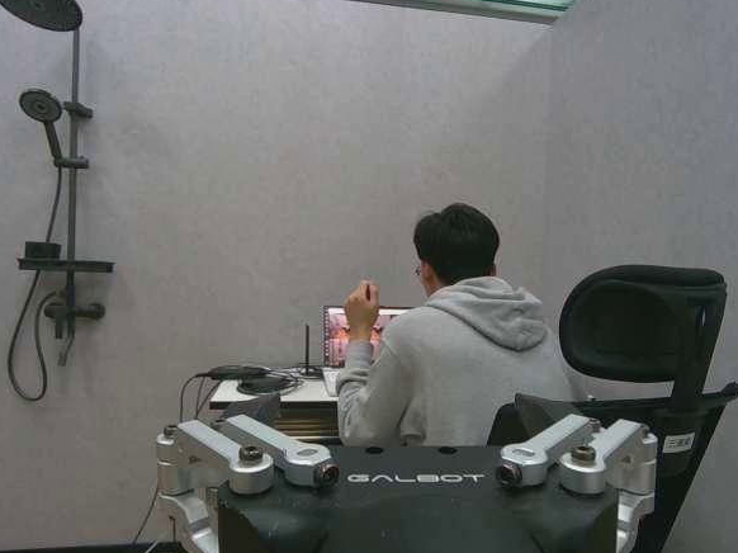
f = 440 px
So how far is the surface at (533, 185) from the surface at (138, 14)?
1.6m
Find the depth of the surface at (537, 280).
1.8m
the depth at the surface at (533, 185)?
1.8m
